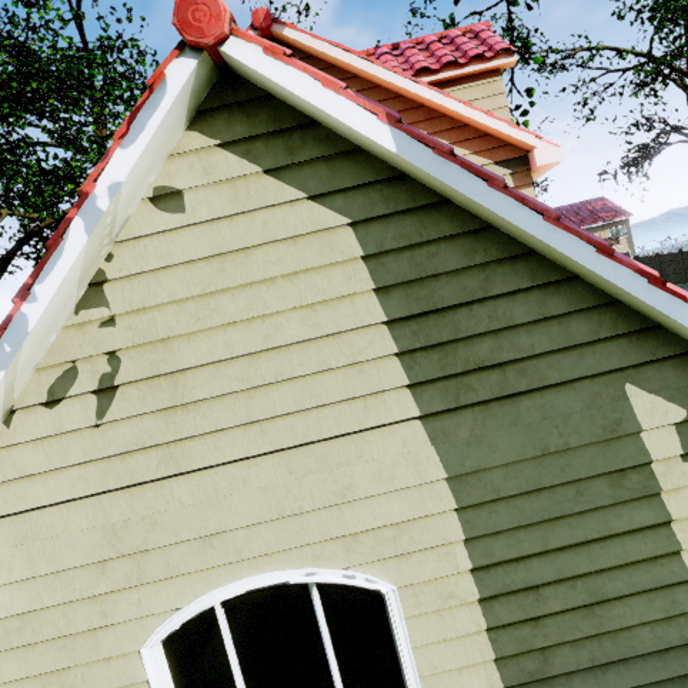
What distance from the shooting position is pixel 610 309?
3.23 meters

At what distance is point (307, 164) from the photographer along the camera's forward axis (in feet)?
10.7

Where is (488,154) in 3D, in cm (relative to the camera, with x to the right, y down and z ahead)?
(261, -340, 784)

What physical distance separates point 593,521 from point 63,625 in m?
4.09

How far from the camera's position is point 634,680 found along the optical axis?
350cm

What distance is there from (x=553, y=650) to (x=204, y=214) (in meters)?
4.24

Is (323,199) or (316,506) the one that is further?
(316,506)

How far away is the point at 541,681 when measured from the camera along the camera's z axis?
3567 millimetres

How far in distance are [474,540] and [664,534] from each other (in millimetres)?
1467

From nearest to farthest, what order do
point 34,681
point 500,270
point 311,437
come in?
point 500,270, point 311,437, point 34,681

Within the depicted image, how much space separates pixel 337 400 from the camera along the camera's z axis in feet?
11.2

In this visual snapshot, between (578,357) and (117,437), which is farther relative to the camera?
(117,437)

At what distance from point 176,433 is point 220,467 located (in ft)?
1.35

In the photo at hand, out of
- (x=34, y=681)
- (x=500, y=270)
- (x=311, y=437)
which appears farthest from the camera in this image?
(x=34, y=681)

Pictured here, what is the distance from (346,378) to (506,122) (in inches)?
252

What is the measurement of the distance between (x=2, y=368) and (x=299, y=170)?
7.85ft

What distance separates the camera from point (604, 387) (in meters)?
3.29

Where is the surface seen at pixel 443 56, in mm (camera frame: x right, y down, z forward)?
(1841, -5318, 8071)

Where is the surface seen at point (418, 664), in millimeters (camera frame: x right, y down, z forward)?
(596, 2472, 3605)

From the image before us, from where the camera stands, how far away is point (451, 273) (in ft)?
10.8

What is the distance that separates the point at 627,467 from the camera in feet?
10.9

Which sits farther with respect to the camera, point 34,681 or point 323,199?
point 34,681

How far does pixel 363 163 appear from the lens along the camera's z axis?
3231 mm
